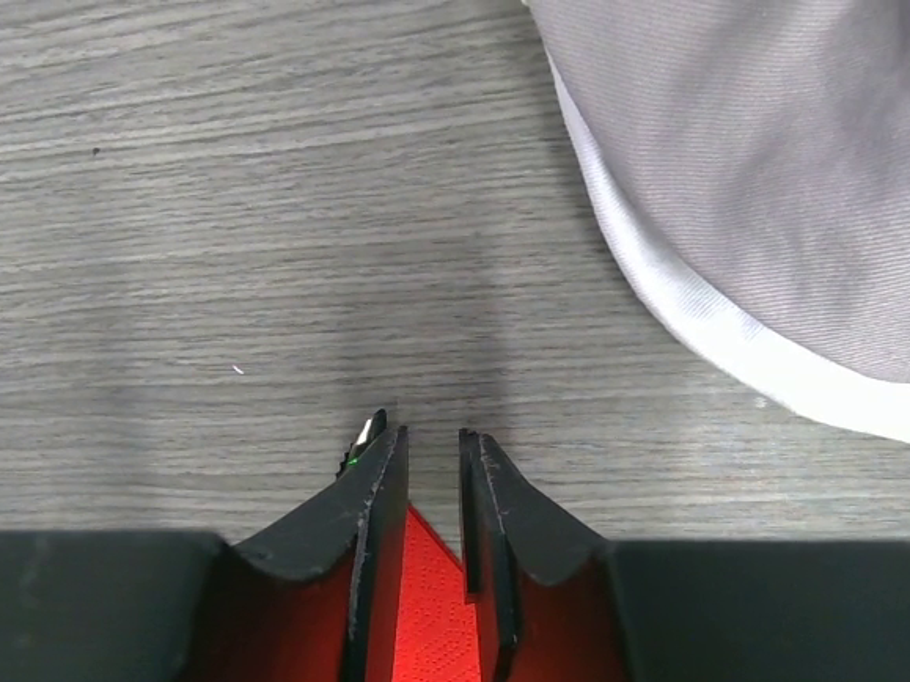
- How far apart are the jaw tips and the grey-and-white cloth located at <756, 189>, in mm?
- 87 mm.
